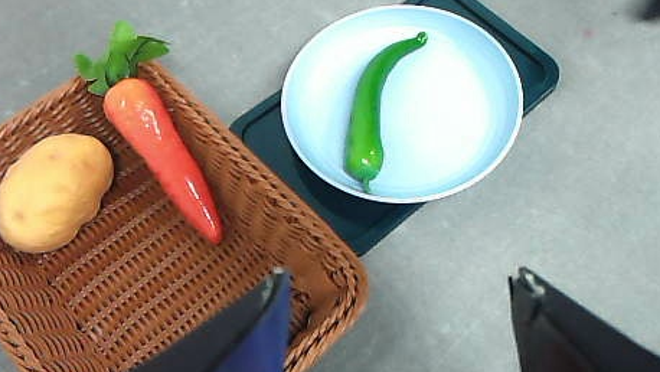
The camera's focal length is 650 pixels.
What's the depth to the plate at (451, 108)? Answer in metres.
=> 0.558 metres
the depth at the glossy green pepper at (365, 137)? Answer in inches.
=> 20.1 inches
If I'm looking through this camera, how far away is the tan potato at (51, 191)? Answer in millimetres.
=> 460 millimetres
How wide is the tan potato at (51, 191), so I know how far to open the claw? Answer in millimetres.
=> 64 millimetres
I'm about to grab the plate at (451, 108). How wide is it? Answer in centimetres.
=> 19.7 centimetres
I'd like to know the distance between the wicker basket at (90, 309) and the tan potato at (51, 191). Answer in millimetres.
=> 88 millimetres
